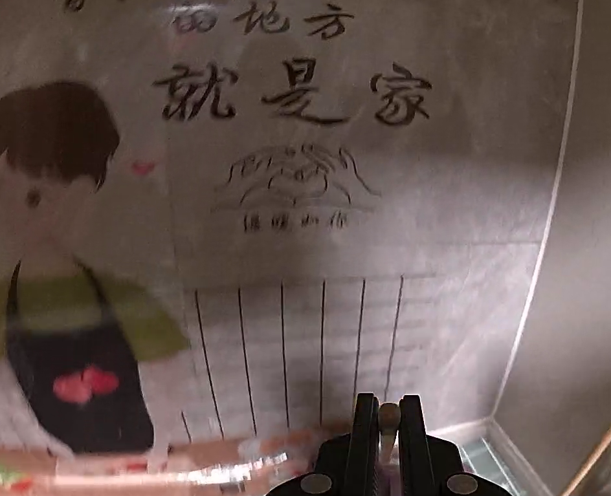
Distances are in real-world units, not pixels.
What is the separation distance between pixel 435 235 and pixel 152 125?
0.284m

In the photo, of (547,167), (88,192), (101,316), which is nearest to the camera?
(88,192)

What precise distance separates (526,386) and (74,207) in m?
0.558

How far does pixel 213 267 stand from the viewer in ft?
1.161

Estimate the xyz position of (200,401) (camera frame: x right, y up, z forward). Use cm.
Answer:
(-12.1, -16.2, 40.4)

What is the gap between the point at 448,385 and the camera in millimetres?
469

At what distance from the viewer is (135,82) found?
28.3cm

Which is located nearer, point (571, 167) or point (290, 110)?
point (290, 110)

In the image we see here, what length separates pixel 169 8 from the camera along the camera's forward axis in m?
0.266

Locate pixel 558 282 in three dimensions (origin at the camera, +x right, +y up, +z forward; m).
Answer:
(0.288, -0.033, 0.390)

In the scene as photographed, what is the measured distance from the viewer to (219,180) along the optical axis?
32.7 centimetres

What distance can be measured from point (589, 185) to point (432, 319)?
23.2 centimetres

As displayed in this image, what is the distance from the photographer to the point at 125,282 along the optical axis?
341 millimetres

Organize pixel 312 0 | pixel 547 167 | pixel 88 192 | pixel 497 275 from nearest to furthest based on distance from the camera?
1. pixel 312 0
2. pixel 88 192
3. pixel 547 167
4. pixel 497 275

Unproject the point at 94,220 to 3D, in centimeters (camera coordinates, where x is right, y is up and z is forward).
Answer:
(-18.8, 2.9, 31.6)

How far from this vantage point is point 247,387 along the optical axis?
1.339 ft

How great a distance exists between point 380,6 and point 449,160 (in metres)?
0.160

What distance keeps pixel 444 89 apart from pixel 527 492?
507mm

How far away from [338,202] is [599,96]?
29.6 centimetres

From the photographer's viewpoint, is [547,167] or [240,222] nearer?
[240,222]

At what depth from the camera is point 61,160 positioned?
0.954 ft

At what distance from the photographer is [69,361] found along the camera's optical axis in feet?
1.168

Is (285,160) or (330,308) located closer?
(285,160)
